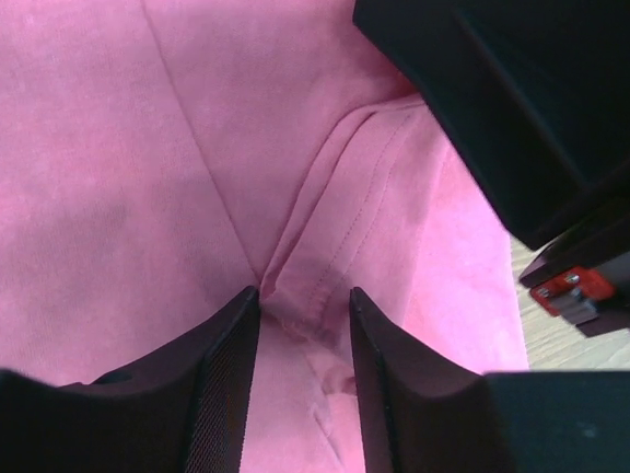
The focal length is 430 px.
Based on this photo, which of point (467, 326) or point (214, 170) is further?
point (467, 326)

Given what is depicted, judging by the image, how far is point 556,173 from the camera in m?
0.08

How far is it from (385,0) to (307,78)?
3.9 centimetres

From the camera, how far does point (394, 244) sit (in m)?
0.17

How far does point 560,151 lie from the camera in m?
0.08

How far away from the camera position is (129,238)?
129 millimetres

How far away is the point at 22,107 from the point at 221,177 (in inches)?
2.10

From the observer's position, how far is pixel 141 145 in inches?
4.77

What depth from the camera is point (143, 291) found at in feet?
0.45

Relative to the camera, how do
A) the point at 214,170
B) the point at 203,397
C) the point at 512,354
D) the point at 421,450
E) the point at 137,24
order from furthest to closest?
the point at 512,354 > the point at 214,170 > the point at 137,24 > the point at 203,397 > the point at 421,450

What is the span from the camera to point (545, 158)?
0.08 meters

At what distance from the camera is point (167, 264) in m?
0.14

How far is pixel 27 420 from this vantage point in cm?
3.8

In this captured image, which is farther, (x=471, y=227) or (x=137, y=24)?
(x=471, y=227)

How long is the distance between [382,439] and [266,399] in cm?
10.6

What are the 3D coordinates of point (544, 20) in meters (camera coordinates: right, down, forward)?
(0.042, -0.039, 0.077)

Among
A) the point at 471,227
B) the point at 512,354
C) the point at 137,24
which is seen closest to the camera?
the point at 137,24

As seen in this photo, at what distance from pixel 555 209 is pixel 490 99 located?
28mm

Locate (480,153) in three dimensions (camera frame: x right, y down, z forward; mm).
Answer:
(39, -19, 99)

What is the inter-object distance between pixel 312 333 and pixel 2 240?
3.90 inches

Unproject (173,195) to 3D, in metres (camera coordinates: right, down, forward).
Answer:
(-0.043, -0.012, 0.129)

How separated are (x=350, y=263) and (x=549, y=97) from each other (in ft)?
0.30
